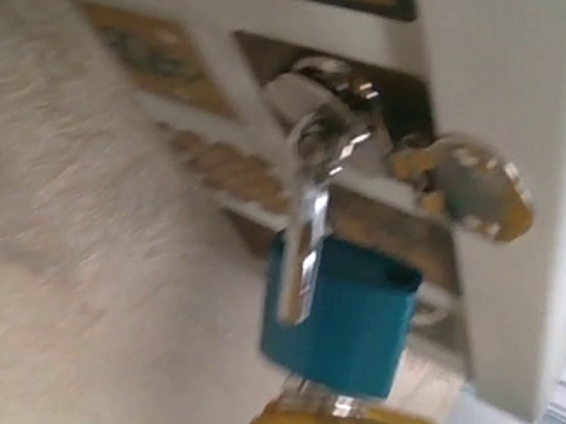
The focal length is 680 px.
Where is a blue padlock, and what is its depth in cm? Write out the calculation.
Position in the image: (348, 343)
Edge pixels: (310, 379), (355, 246)
Size in pixels = √((355 − 310)² + (379 − 246)²) = 140 px
Real size ≈ 2.5 cm
Depth = focal length × real size ÷ size in pixels = 680 × 2.5 ÷ 140 = 12.1 cm
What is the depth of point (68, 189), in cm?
12.9
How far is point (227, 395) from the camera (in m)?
0.215
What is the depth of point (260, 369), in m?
0.228
